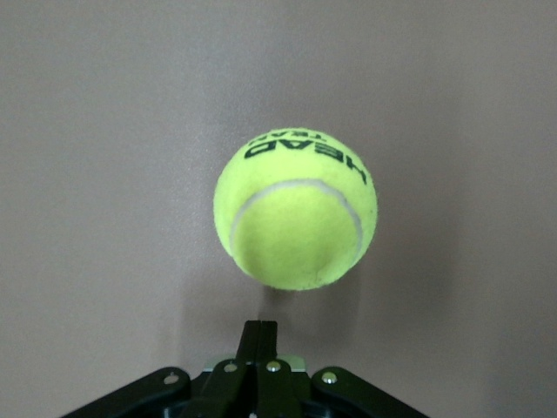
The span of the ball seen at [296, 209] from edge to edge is 6.2 centimetres.
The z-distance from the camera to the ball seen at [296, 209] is 11.3 centimetres.
